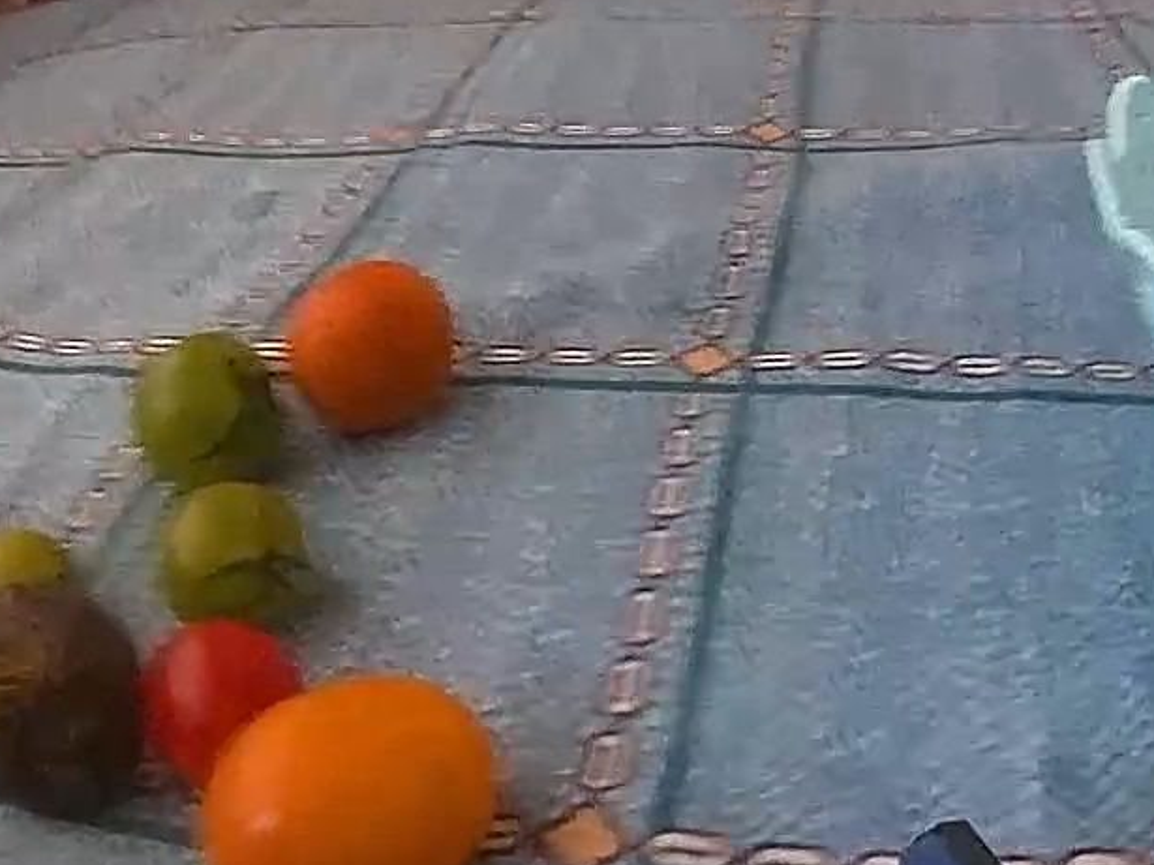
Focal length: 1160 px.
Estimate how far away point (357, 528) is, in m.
0.236
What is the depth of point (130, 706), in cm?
18.4
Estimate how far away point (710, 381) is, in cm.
25.1
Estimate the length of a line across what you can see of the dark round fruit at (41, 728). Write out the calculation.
Real span ≈ 3.9 cm
Opposite edges: (36, 587), (45, 816)
Apparent span = √((45 − 36)² + (816 − 587)²) = 229 px
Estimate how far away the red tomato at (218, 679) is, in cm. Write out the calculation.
Real span ≈ 2.7 cm
Opposite edges: (150, 749), (265, 631)
Apparent span = √((265 − 150)² + (749 − 631)²) = 165 px
Distance from the camera = focal length × real span / apparent span = 1160 × 2.7 / 165 = 19.0 cm
